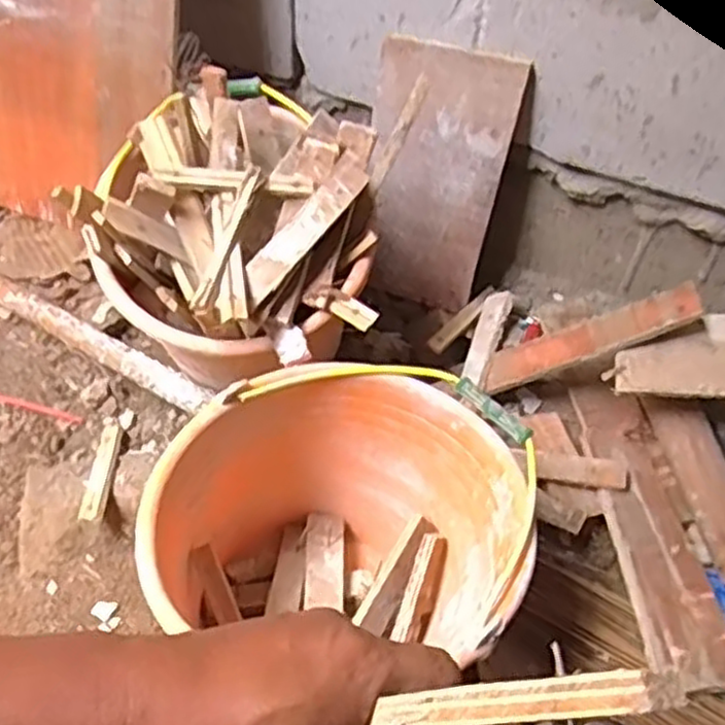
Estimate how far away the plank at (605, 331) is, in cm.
87.7
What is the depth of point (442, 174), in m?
0.921
